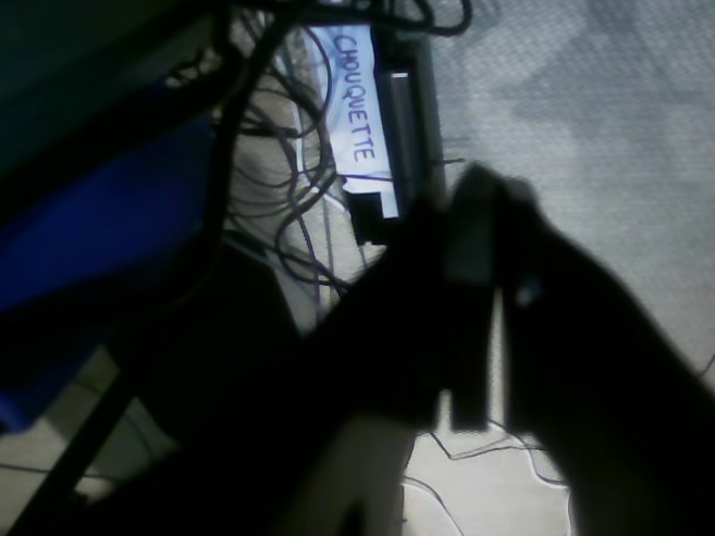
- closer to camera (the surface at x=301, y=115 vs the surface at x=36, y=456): the surface at x=301, y=115
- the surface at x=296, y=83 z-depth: 26.0in
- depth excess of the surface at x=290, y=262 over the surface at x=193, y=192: 23.7in
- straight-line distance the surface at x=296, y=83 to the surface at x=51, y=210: 20.6in
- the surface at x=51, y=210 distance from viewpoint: 6.7in
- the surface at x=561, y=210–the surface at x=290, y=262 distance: 14.2in
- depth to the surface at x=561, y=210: 29.0in
